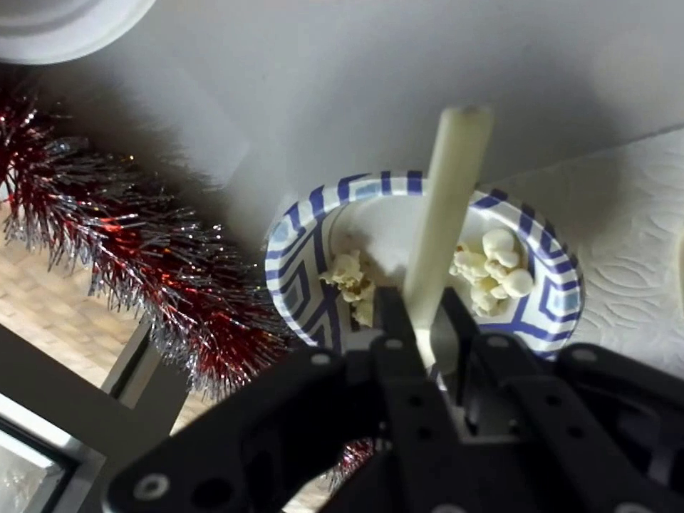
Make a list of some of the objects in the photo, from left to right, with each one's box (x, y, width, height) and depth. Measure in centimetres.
blue patterned paper bowl: [265, 172, 319, 184]; 26.3 cm
popcorn: [319, 250, 44, 38]; 27.0 cm
popcorn: [341, 276, 34, 27]; 28.2 cm
popcorn: [353, 299, 20, 28]; 28.6 cm
popcorn: [453, 251, 36, 29]; 25.2 cm
popcorn: [482, 229, 32, 30]; 24.0 cm
popcorn: [484, 259, 25, 22]; 24.7 cm
popcorn: [491, 250, 30, 19]; 24.1 cm
popcorn: [502, 269, 32, 29]; 24.4 cm

